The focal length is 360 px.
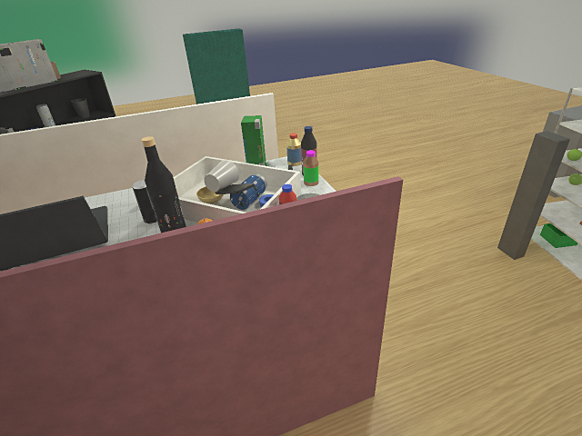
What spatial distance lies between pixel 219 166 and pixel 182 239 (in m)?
0.47

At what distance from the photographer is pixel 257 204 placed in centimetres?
121.6

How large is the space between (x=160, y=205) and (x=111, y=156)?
77.8cm

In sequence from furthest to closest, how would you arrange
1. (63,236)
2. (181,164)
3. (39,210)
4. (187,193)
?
(181,164) → (187,193) → (63,236) → (39,210)

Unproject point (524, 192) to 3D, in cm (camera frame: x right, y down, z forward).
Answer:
(119.4, -13.3, 185.7)

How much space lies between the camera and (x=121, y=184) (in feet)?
5.57

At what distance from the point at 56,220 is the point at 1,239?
0.14m

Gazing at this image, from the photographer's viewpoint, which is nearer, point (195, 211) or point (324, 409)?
point (195, 211)

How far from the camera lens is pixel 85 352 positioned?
0.82 meters

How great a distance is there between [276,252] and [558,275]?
5.865 ft

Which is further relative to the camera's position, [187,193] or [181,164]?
[181,164]

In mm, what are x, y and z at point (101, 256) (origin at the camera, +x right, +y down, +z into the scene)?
(-373, 76, 714)

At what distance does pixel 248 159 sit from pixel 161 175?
441 millimetres

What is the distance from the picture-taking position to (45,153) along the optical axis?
1.52m

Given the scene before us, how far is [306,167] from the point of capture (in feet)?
4.18

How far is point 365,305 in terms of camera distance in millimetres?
1098

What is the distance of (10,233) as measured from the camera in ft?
3.01

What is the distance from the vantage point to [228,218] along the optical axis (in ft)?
2.59

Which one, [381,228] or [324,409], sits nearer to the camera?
[381,228]

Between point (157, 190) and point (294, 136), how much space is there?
60.4 cm

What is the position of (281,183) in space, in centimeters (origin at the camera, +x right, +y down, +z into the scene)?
(-3.4, -12.5, 129.2)

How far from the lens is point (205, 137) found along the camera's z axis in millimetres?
1724

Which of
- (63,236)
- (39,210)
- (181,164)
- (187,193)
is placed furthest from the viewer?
(181,164)
